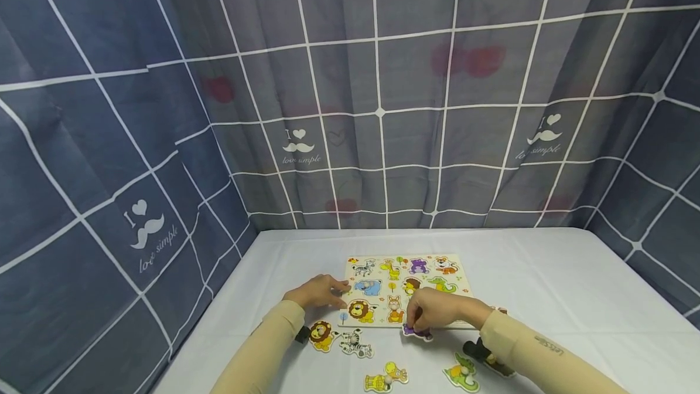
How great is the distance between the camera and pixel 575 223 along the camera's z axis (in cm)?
78.5

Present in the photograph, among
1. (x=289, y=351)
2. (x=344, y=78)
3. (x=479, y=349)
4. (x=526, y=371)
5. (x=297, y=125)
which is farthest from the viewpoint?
(x=297, y=125)

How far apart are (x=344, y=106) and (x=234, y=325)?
0.611 meters

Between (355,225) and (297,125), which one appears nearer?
(297,125)

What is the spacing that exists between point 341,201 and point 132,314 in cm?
55.5

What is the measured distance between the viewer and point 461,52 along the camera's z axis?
578 mm

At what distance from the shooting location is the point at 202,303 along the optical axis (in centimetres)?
62.7

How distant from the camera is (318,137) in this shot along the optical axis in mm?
716

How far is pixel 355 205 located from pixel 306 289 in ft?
1.151

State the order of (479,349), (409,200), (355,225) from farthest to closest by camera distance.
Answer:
(355,225) → (409,200) → (479,349)

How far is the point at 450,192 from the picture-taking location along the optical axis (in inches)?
29.73

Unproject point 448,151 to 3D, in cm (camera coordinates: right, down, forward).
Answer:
(25.0, -12.8, 69.1)

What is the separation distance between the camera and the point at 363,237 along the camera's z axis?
83.8 cm

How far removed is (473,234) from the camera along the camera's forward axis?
805mm

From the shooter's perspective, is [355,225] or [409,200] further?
[355,225]

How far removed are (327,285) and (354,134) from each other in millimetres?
410

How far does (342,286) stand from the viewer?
636mm

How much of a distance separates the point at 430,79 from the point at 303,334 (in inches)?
25.78

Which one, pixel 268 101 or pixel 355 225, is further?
pixel 355 225

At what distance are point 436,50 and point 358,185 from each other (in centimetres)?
40.6

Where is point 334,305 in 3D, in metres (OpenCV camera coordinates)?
(-0.034, 0.272, 0.605)

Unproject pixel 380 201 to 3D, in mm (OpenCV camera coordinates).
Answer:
(91, 14, 812)

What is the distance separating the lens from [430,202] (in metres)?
0.785
